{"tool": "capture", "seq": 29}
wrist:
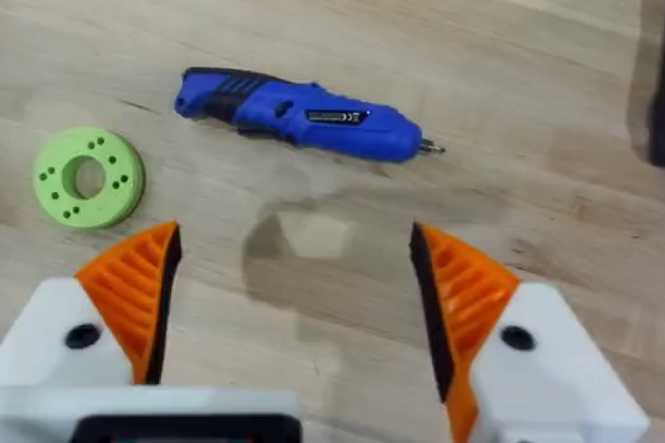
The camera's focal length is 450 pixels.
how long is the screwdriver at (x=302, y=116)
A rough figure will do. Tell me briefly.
Tip to tip, the screwdriver at (x=302, y=116) measures about 0.20 meters.
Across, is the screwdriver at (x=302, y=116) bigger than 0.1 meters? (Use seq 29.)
No
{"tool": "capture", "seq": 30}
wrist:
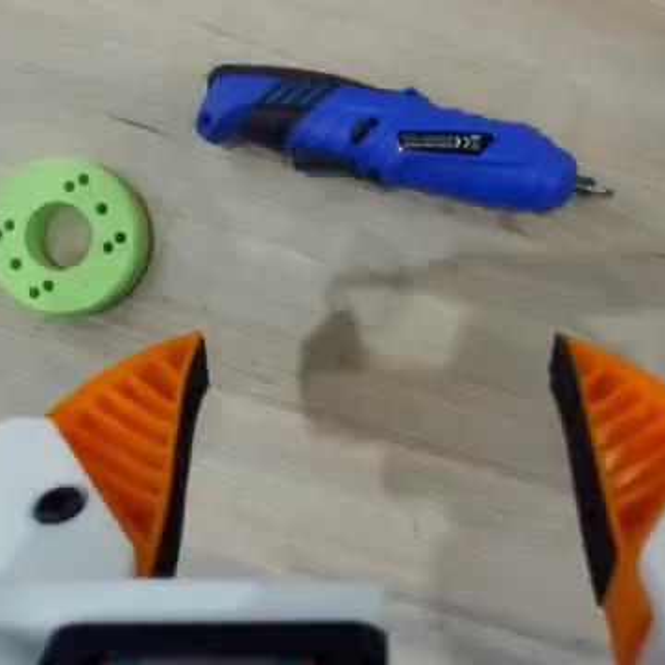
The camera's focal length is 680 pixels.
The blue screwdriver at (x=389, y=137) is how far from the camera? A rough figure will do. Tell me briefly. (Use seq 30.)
The distance between the lens and the blue screwdriver at (x=389, y=137) is 0.35 meters.
